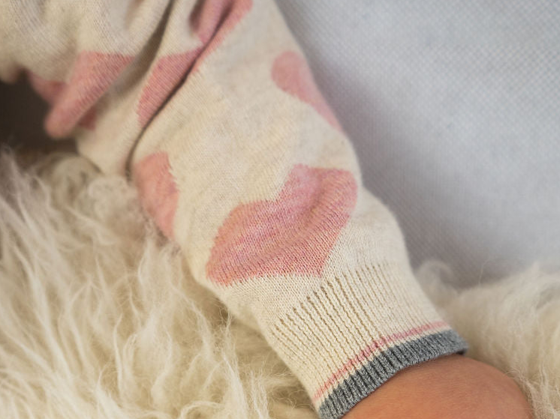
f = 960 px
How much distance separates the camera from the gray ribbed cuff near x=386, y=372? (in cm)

Around 29.5 centimetres.

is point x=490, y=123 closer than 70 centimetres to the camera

Yes.

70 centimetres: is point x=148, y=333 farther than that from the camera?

No.

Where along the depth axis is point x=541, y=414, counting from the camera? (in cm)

Around 29.7 centimetres.

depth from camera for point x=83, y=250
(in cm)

Around 34.4 centimetres.

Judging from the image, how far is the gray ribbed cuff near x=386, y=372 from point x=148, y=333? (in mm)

Around 81 millimetres.

